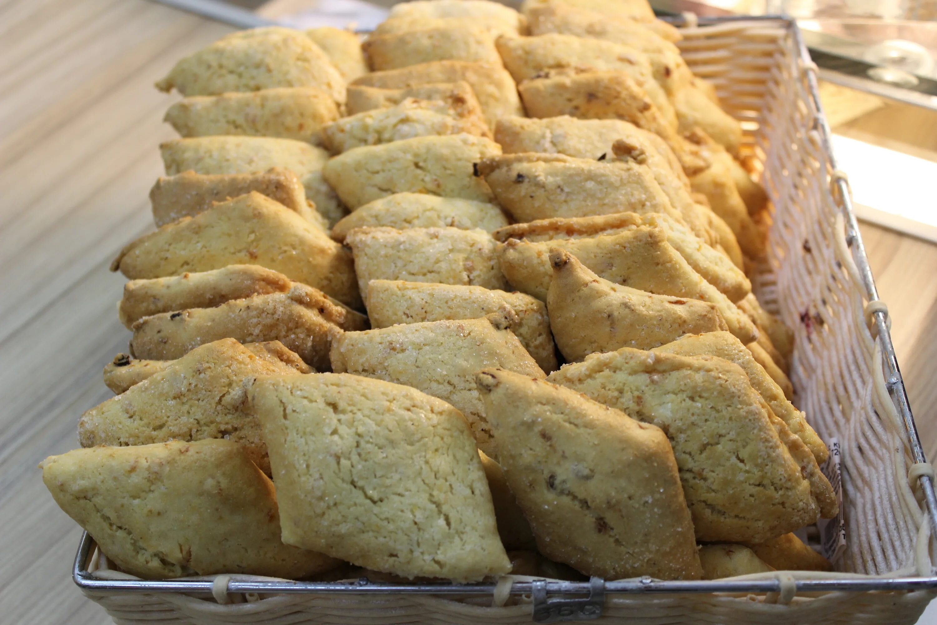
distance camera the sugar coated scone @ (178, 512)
38.2 centimeters

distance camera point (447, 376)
40.1 centimeters

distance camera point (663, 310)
41.6 centimeters

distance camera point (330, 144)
49.7 centimeters

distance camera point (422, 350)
40.6 centimeters

